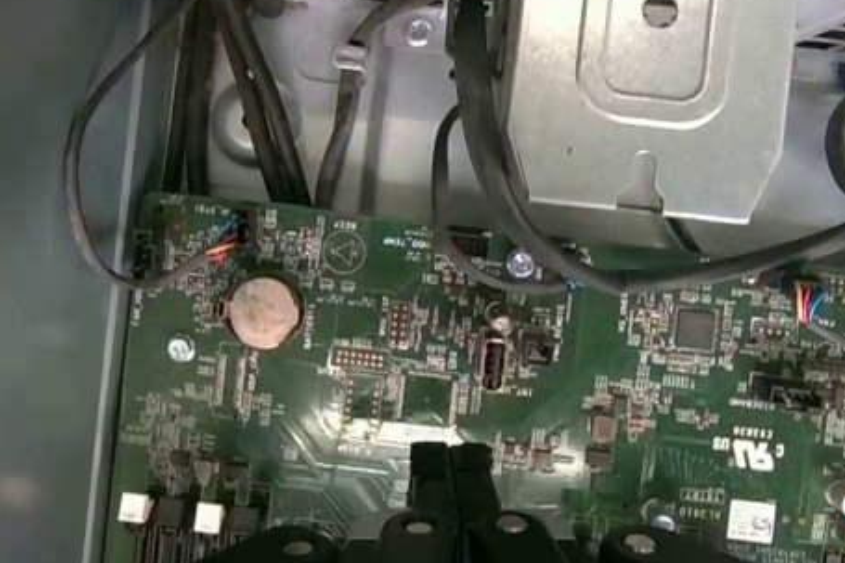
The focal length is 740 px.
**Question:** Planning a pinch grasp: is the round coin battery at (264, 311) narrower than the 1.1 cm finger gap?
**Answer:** No

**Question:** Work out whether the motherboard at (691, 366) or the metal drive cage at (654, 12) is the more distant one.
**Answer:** The motherboard

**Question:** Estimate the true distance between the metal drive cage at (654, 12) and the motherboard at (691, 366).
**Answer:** 12.0 cm

